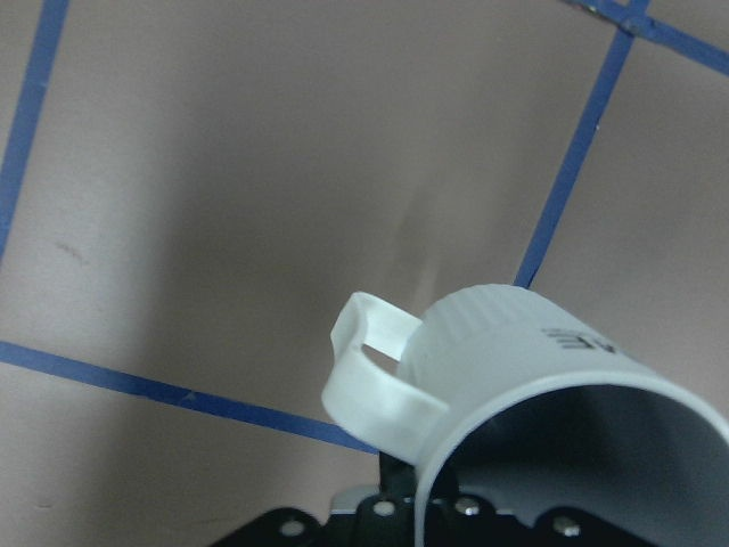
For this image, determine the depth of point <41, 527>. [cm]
25.4 cm
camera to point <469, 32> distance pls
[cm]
23.3 cm
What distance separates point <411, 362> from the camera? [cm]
18.8 cm
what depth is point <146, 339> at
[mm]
242 mm
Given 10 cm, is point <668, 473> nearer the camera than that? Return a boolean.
false
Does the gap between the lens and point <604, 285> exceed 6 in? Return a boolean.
true
